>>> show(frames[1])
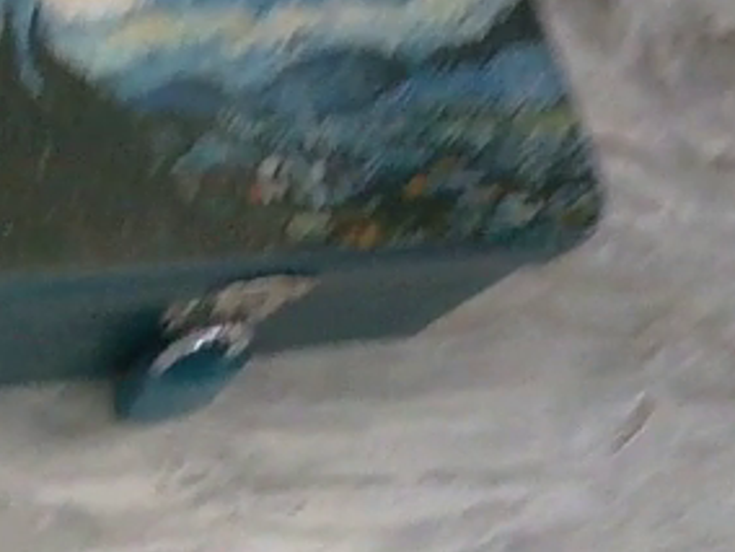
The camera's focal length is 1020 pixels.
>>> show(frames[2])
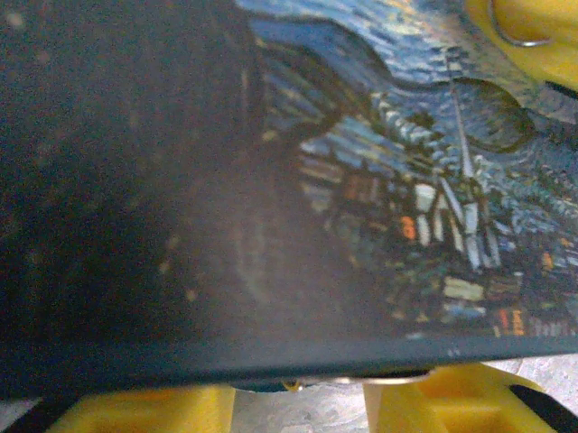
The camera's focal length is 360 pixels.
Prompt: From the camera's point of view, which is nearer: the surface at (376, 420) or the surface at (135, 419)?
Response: the surface at (135, 419)

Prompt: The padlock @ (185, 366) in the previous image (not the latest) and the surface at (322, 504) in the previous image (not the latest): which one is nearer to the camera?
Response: the padlock @ (185, 366) in the previous image (not the latest)

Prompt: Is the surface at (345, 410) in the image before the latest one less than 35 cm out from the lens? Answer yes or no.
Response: yes

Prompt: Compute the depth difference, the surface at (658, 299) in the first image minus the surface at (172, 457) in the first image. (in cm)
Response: 9.8 cm

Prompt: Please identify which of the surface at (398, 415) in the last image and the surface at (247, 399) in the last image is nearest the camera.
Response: the surface at (398, 415) in the last image

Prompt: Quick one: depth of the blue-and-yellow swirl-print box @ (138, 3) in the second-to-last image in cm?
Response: 19.0 cm

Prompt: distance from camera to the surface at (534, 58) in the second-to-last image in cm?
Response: 23.8 cm

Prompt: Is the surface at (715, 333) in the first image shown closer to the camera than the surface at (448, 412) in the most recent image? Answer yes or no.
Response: no

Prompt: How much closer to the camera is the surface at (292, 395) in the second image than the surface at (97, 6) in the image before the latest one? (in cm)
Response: 7.6 cm

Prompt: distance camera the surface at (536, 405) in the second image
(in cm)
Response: 5.7 cm

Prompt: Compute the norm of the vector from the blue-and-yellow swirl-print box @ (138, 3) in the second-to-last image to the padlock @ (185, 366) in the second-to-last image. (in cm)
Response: 7.6 cm

